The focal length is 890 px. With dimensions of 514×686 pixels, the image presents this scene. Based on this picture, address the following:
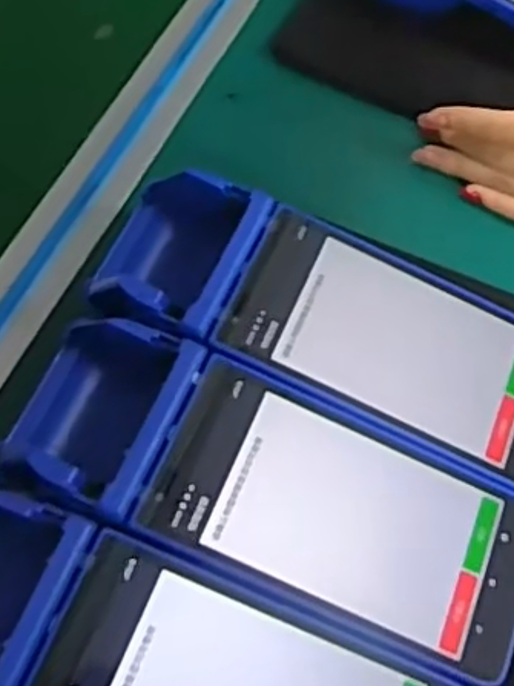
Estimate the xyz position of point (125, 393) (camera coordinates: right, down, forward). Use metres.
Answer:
(-0.060, 0.022, 0.419)

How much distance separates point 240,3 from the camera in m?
0.54

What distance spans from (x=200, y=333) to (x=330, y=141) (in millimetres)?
165

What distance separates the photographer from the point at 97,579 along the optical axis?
346 millimetres

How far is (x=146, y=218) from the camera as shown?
0.44 m

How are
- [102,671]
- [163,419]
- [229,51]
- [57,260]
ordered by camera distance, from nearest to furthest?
1. [102,671]
2. [163,419]
3. [57,260]
4. [229,51]

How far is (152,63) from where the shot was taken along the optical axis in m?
0.52

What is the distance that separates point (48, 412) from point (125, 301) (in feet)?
0.20

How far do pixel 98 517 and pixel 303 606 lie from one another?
86mm

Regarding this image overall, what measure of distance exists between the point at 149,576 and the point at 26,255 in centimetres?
19.5

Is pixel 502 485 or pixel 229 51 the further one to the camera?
pixel 229 51

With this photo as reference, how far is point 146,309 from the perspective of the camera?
0.39 meters

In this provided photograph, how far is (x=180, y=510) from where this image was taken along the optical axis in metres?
0.36

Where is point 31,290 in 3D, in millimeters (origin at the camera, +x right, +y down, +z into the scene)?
(-114, -27, 460)

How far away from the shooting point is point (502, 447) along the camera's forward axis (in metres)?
0.39

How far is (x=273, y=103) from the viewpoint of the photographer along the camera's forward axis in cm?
50.0

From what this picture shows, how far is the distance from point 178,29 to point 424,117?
0.17 meters

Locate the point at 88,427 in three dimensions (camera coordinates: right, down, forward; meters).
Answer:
(-0.074, 0.037, 0.407)

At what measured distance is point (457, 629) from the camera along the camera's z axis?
1.178ft

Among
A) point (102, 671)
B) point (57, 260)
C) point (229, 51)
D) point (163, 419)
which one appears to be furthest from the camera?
point (229, 51)

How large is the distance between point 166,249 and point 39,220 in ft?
0.26

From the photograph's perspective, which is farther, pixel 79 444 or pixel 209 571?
pixel 79 444
